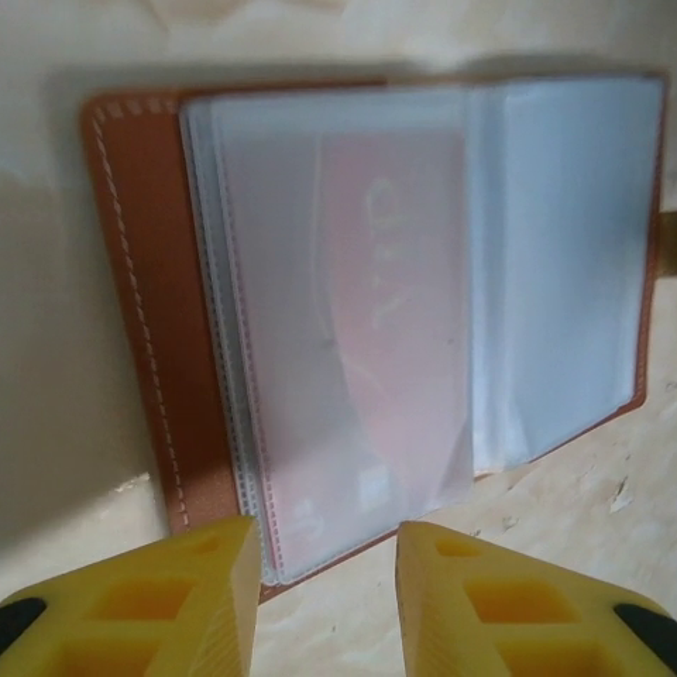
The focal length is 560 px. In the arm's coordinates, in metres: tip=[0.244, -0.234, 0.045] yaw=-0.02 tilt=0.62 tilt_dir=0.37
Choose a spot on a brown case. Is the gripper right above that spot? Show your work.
Brown case: pixel (129, 127)
Where the gripper would land: (269, 491)
Offset right in the image: about -0.022 m
Offset up in the image: about 0.068 m
Image right, in the arm's axes = (cos(yaw), sin(yaw)) = (cos(-0.02), sin(-0.02)) = (1.000, -0.020)
Image up, in the arm's axes = (-sin(yaw), cos(yaw)) = (0.020, 1.000)
Move = offset right * image right + offset up * image up = -0.022 * (1.000, -0.020) + 0.068 * (0.020, 1.000) = (-0.021, 0.068) m
New position = tip + move = (0.244, -0.234) + (-0.021, 0.068) = (0.223, -0.166) m
Distance to move = sqrt((-0.021)^2 + 0.068^2) = 0.071 m
Lined up (within 0.02 m)? 0.071 >= 0.02, so no
